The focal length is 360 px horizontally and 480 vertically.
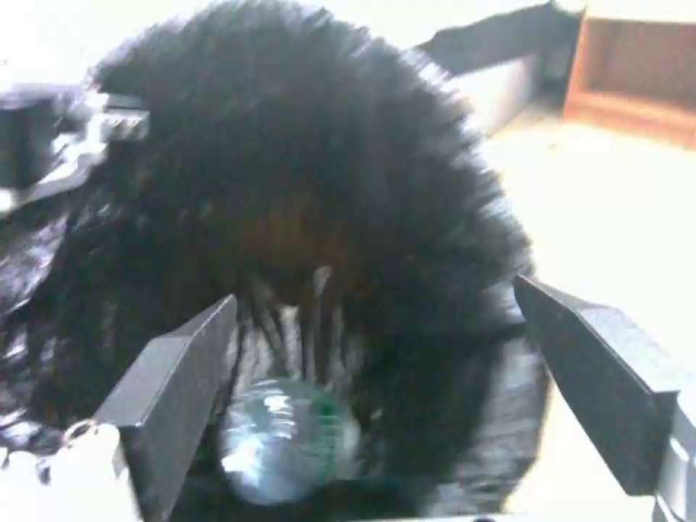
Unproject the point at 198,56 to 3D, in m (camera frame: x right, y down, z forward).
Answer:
(-0.095, -0.096, 0.227)

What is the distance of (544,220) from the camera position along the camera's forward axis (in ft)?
2.90

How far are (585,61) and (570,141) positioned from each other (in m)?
0.22

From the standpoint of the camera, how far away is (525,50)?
3.892 ft

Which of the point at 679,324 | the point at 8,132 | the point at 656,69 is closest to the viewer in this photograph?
the point at 8,132

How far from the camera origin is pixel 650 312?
0.64 m

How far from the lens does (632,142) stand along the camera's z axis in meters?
1.19

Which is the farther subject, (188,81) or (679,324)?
(679,324)

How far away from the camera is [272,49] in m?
0.23

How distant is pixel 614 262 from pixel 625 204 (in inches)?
10.60

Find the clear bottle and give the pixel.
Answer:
(286, 439)

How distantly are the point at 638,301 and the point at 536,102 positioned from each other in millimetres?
910

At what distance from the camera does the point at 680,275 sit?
71.2cm

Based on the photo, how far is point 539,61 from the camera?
1.32 m

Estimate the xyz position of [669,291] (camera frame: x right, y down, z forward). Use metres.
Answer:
(0.619, 0.049, 0.680)

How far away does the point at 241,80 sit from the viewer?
234 millimetres

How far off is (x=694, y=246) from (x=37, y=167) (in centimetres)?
110.3

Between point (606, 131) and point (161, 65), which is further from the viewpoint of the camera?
point (606, 131)
